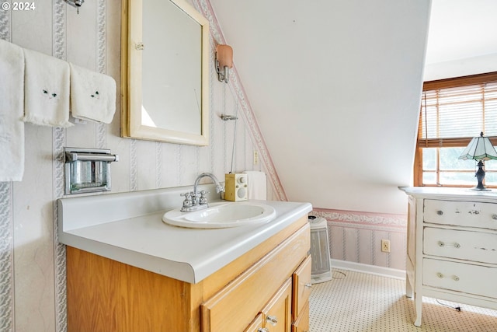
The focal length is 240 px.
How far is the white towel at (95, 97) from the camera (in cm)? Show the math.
Endpoints: (70, 63), (109, 123)
True size ≈ 23.4 cm
Size in the image = sqrt((109 - 70)^2 + (123 - 63)^2) = 72 px
Distance = focal length * true size / size in the image = 240 * 23.4 / 72 = 78.0 cm
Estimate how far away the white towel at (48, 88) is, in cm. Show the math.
Endpoints: (47, 55), (48, 126)
True size ≈ 19.9 cm
Size in the image = sqrt((48 - 47)^2 + (126 - 55)^2) = 71 px
Distance = focal length * true size / size in the image = 240 * 19.9 / 71 = 67.3 cm
